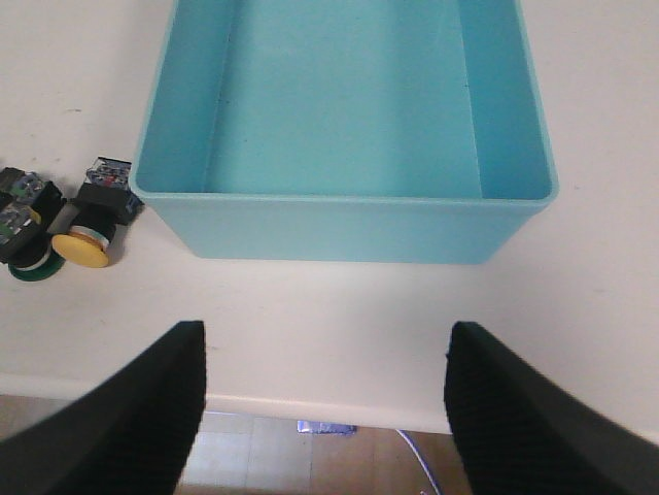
Report the depth value at the point at [90, 344]. Report lengths in m. Format: JSON
=> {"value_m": 0.340}
How much is the distance from the point at [90, 344] to the point at [540, 259]? Report lengths in m. Format: JSON
=> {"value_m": 0.317}
need distance the point at [202, 335] to the point at [392, 176]
Report lengths in m. Format: JSON
=> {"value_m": 0.300}
What's the depth of the point at [540, 259] in this frame? Report lengths in m. Format: JSON
=> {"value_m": 0.367}
What distance is the point at [64, 304] from the camera at? Report lengths in m. Format: JSON
=> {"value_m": 0.353}
